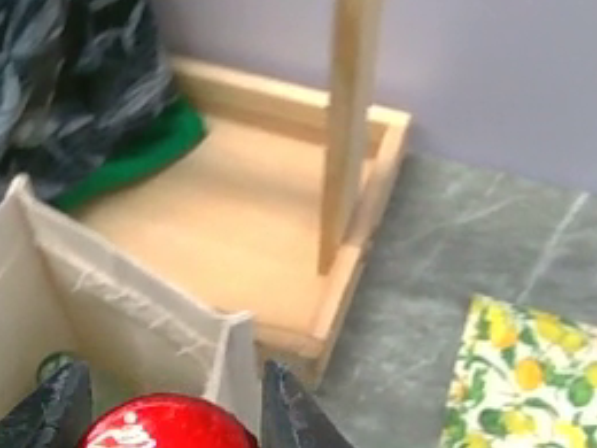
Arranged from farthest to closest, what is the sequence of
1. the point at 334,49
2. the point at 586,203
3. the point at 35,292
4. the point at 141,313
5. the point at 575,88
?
1. the point at 586,203
2. the point at 575,88
3. the point at 334,49
4. the point at 35,292
5. the point at 141,313

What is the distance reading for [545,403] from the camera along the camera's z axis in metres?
0.653

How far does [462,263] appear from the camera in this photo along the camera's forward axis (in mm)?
729

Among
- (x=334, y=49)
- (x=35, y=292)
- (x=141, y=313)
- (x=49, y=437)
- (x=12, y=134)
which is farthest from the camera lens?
(x=12, y=134)

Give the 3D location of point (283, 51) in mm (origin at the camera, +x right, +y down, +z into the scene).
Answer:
(-14, -141, 757)

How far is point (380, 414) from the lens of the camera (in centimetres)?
65.3

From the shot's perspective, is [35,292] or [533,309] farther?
[533,309]

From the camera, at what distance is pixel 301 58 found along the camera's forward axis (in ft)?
2.487

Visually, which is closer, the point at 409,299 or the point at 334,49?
the point at 334,49

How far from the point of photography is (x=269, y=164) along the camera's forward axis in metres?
0.774

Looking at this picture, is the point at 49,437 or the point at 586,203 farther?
the point at 586,203

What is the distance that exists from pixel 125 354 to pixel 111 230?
0.232 meters

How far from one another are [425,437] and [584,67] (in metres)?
0.292

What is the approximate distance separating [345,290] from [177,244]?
5.99 inches

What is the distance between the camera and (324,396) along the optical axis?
0.659 metres

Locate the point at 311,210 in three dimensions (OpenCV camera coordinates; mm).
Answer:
(9, -11, 749)

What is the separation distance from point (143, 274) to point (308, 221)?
33.8 cm

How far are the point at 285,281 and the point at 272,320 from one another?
1.46 inches

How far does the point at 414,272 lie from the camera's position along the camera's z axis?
0.723 meters

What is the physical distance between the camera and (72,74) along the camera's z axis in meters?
0.686

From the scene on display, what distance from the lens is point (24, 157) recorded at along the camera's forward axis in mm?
680

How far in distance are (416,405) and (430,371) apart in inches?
1.20

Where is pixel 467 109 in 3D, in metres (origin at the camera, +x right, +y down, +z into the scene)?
(0.133, -0.091, 0.748)
